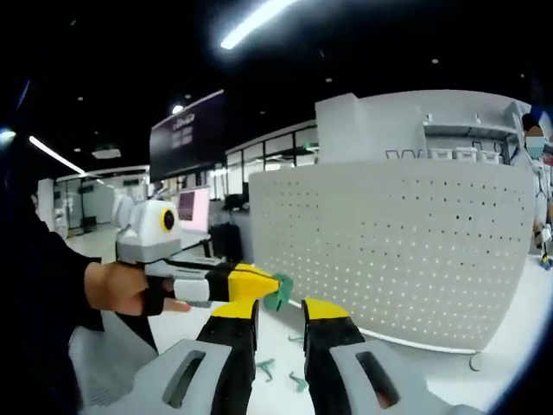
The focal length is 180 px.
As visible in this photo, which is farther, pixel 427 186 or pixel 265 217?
pixel 265 217

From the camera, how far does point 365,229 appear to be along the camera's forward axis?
1.026 ft

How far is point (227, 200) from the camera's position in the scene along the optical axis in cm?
296.7

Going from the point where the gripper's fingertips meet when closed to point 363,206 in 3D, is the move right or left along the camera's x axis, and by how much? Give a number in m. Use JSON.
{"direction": "right", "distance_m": 0.142}

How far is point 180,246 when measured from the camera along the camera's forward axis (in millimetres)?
200

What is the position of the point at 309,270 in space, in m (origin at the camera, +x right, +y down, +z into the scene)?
(0.072, 0.135, 0.421)

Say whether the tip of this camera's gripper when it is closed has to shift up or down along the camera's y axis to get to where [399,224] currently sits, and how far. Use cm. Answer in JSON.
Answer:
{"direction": "up", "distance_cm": 3.8}

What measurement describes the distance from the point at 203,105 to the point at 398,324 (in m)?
0.998

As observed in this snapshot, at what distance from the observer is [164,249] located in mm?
164

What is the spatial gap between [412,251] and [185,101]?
3249mm

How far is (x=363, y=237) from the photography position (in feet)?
1.045

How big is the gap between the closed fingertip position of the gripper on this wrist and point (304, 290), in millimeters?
348

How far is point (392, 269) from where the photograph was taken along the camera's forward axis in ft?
0.916

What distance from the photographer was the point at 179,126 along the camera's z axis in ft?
2.379

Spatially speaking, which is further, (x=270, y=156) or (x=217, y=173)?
(x=217, y=173)

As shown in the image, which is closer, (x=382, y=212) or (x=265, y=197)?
(x=382, y=212)

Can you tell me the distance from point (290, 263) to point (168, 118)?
0.947 metres

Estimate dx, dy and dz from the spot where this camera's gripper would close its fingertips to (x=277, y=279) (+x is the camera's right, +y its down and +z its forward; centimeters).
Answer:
(-1.3, 0.8, 4.1)

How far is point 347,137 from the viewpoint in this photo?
2.472m

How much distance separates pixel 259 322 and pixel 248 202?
95.73 inches

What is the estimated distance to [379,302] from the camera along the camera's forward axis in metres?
0.300

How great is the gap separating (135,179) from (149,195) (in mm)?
859

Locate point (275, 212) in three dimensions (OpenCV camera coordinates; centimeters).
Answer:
(-1.1, -0.5, 47.9)

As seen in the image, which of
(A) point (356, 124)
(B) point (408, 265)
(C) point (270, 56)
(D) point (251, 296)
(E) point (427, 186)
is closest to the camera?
(D) point (251, 296)

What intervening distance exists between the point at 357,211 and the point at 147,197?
232.23 inches

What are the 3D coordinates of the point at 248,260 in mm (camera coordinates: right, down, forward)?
(-454, 681, 2589)

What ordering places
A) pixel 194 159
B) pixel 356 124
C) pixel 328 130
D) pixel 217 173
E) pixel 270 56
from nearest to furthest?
pixel 194 159 < pixel 270 56 < pixel 356 124 < pixel 328 130 < pixel 217 173
